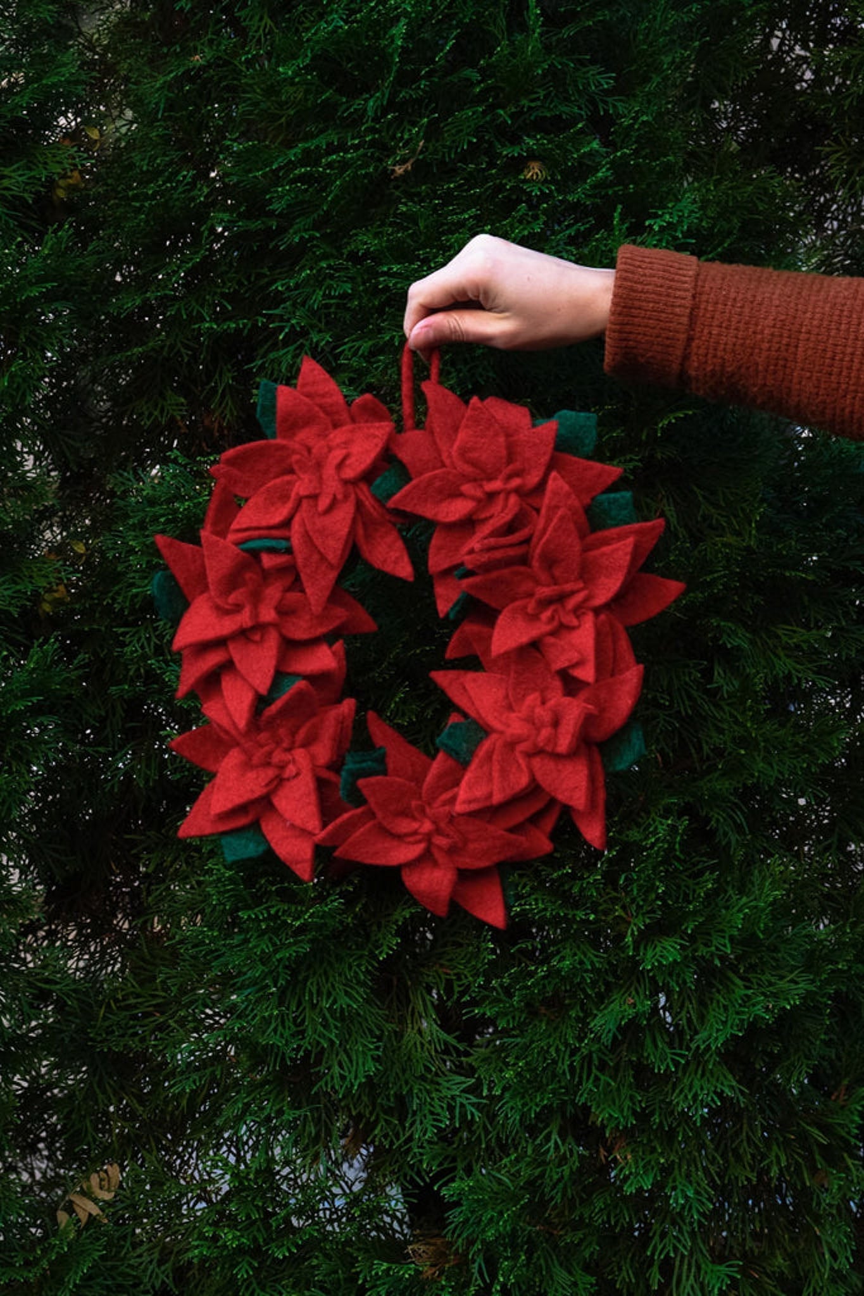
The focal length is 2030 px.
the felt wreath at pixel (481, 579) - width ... 292 millimeters
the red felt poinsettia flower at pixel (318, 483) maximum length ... 146 millimeters
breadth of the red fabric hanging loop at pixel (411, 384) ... 21 millimeters
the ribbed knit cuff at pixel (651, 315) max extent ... 75 millimeters
